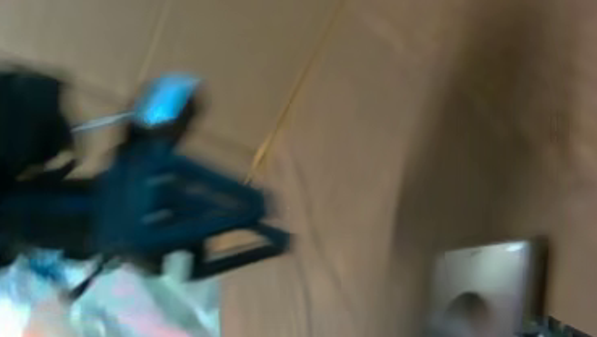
Q1. Compute the depth of pixel (575,216) in camera coordinates.
A1. 27.5 cm

Q2. distance from pixel (165,201) to pixel (489,316)?
A2. 18.1 cm

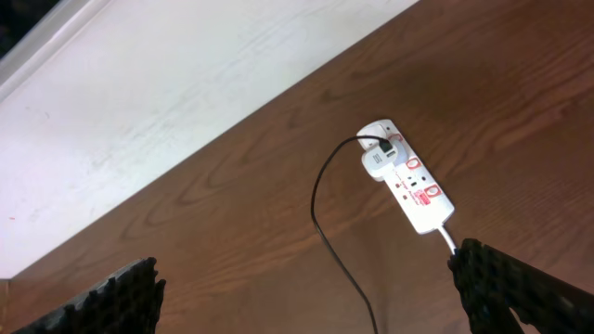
Q3. Compute the depth of pixel (158,262) in camera coordinates.
A3. 68.6 cm

Q4. distance from pixel (286,246) to pixel (286,270)?
A4. 4.3 cm

